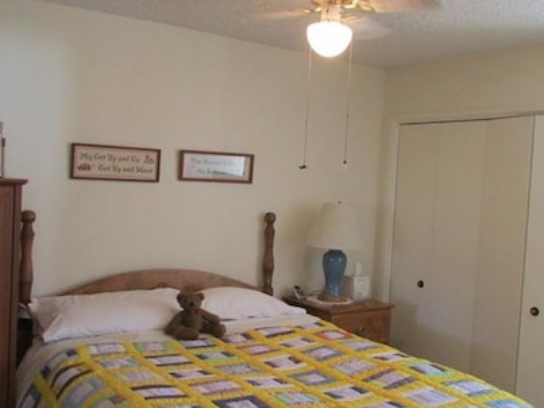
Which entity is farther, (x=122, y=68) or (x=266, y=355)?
(x=122, y=68)

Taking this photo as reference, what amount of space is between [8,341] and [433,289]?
2.64m

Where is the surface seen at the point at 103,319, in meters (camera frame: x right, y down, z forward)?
(-0.82, 0.56, 2.90)

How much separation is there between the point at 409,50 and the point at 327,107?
2.31 ft

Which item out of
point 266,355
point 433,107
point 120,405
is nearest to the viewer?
point 120,405

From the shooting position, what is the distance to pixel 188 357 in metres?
2.64

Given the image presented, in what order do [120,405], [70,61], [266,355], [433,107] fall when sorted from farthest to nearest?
1. [433,107]
2. [70,61]
3. [266,355]
4. [120,405]

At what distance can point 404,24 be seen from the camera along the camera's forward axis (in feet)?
10.3

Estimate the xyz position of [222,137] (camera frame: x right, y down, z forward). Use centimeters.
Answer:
(-31, -42, 371)

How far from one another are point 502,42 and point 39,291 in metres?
2.95

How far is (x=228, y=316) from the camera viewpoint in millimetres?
3299

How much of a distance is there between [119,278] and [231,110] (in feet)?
4.06

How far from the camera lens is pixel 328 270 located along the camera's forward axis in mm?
3930

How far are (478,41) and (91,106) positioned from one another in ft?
7.36

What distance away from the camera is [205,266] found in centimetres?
369

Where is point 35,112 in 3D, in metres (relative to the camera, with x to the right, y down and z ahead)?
(-1.23, -0.48, 3.14)

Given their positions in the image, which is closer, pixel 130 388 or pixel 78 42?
pixel 130 388

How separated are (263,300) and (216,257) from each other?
17.8 inches

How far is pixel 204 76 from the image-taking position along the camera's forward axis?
3621 mm

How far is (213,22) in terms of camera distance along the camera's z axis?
131 inches

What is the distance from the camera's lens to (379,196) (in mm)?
4401

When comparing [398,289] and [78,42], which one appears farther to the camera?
[398,289]

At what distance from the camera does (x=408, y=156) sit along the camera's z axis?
166 inches
